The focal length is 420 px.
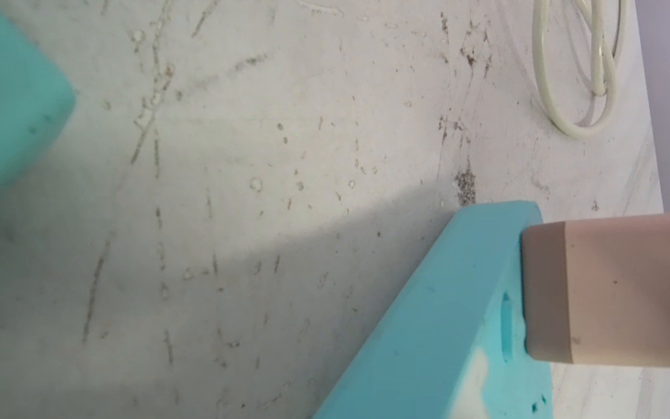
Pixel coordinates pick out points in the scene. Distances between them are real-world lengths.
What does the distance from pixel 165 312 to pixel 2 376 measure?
0.029 metres

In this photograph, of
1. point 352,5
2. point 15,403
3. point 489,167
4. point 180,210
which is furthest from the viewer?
point 489,167

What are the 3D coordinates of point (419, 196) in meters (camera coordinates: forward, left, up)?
(0.163, -0.034, 0.005)

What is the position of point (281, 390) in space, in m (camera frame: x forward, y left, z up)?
(0.116, 0.014, -0.047)

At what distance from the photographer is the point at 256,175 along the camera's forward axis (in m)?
0.122

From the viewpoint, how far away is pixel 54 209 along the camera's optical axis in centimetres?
9.3

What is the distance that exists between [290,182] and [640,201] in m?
0.365

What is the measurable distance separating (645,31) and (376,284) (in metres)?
0.488

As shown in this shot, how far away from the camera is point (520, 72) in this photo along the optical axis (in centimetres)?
22.9

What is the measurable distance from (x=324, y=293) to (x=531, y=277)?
6.8 centimetres

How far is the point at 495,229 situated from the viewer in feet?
0.473

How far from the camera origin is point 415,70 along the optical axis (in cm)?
17.2

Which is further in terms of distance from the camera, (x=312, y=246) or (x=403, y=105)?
(x=403, y=105)

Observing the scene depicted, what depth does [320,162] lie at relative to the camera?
0.136 meters

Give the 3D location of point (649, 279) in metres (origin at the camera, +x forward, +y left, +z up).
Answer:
(0.115, -0.095, -0.019)

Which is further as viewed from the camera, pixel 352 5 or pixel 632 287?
pixel 352 5

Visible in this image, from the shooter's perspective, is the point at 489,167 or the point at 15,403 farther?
the point at 489,167

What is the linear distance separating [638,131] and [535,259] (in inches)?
13.03

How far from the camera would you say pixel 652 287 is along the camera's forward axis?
0.114m

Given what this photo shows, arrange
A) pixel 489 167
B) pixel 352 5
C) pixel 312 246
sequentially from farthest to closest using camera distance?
1. pixel 489 167
2. pixel 352 5
3. pixel 312 246

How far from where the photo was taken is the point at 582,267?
12.3 centimetres

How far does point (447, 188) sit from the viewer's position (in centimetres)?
17.5

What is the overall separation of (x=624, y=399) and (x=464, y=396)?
274mm
